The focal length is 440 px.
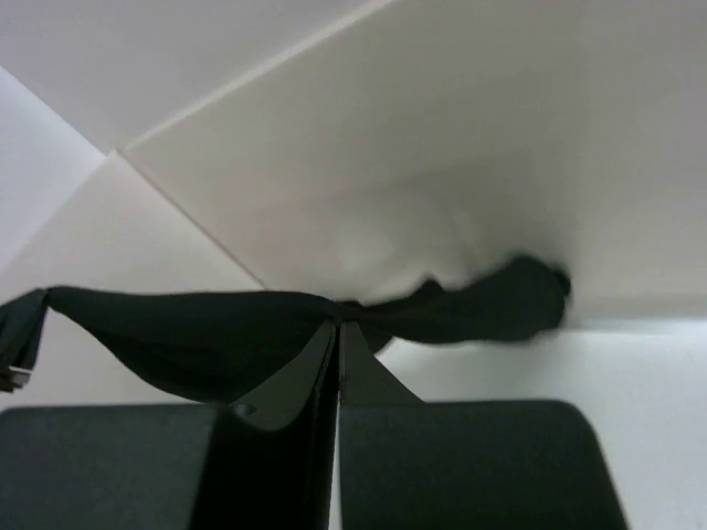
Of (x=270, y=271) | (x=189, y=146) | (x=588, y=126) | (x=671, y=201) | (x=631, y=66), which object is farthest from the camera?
(x=270, y=271)

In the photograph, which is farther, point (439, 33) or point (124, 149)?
point (124, 149)

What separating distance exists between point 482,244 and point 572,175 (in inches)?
7.16

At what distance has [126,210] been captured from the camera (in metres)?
0.83

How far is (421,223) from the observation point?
0.66 m

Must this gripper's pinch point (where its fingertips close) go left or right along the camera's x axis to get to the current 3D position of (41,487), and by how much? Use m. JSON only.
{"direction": "left", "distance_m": 0.017}

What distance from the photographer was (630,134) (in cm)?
42.8

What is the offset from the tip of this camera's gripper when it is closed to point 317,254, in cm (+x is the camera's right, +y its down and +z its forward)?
(-6.9, -4.8, 70.3)

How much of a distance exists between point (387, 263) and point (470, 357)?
0.22m

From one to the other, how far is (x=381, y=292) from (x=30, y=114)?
2.322 feet

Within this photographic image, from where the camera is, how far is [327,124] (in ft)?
1.85

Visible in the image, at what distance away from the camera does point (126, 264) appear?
82.0 centimetres

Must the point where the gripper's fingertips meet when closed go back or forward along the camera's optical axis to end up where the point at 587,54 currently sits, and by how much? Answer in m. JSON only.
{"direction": "forward", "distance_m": 0.233}

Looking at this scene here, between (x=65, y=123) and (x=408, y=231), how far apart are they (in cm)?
65.7

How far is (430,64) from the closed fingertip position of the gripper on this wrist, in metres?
0.38

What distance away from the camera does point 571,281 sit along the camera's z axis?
2.118 feet

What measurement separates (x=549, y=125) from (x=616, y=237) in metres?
0.19

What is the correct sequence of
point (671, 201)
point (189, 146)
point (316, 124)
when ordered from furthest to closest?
point (189, 146) > point (316, 124) > point (671, 201)

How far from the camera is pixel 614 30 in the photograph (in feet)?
1.18

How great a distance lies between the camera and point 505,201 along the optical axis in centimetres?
56.3

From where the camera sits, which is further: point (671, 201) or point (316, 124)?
point (316, 124)

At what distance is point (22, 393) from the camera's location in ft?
2.23

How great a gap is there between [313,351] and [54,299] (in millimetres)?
411

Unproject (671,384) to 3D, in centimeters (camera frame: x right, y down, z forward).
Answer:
(41.3, 15.2, 56.2)

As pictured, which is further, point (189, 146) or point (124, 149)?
point (124, 149)

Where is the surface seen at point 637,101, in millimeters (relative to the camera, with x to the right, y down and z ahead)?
(263, -157, 400)

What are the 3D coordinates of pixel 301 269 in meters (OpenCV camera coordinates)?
(-0.116, 0.002, 0.933)
